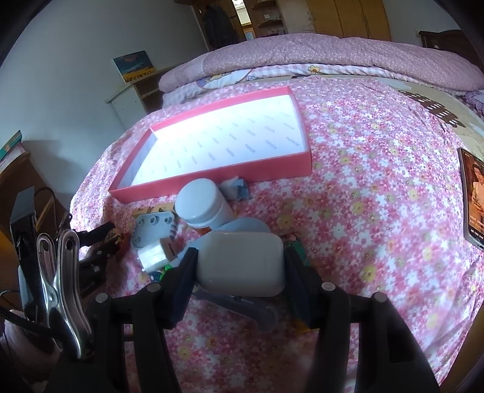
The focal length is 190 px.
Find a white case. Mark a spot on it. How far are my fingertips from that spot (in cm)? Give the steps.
Where the fingertips would meet: at (243, 254), depth ≈ 12.9 cm
White case: at (240, 261), depth ≈ 10.2 cm
Ahead = object depth − fingertip depth = 10.2 − 12.9 = -2.7 cm
Right of the fingertips ≈ -0.2 cm
Down from the fingertips ≈ -0.3 cm
Straight-line distance = √(ahead² + right² + down²) = √((-2.7)² + (-0.2)² + (-0.3)²) = 2.7 cm
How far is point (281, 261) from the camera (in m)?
0.101
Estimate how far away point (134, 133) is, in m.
0.499
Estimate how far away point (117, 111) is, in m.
1.216
